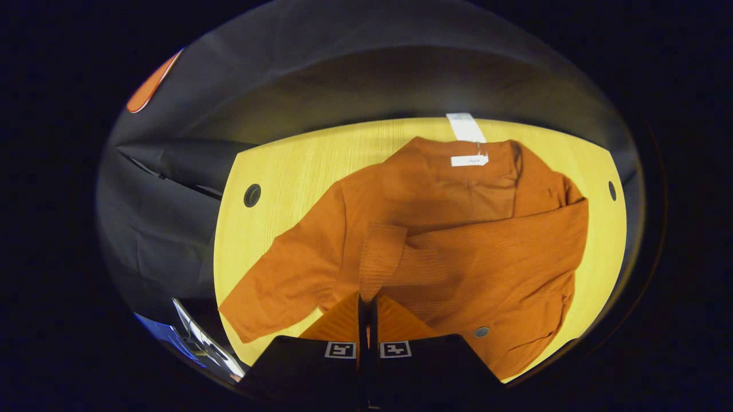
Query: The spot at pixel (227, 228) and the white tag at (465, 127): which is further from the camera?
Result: The spot at pixel (227, 228), I'd say.
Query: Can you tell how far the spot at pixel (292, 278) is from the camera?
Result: I'd estimate 10.0 inches.
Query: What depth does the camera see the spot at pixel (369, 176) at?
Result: 10.5 inches, roughly.
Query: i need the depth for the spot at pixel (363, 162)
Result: Around 11.4 inches.
